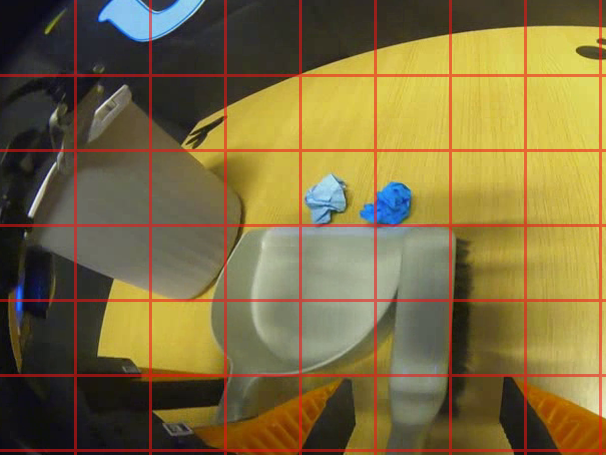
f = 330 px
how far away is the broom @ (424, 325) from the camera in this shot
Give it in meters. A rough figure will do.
I'd say 0.16 meters.
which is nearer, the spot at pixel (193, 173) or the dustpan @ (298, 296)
The dustpan @ (298, 296) is closer to the camera.
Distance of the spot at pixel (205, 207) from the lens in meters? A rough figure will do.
About 0.36 meters from the camera.
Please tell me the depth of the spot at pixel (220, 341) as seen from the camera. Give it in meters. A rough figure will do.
Roughly 0.26 meters.
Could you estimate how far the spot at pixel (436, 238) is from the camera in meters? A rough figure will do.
0.19 meters from the camera.
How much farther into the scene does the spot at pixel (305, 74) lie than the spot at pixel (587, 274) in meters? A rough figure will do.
Looks like 0.49 meters.
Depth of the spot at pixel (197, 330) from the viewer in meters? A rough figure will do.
I'd say 0.37 meters.
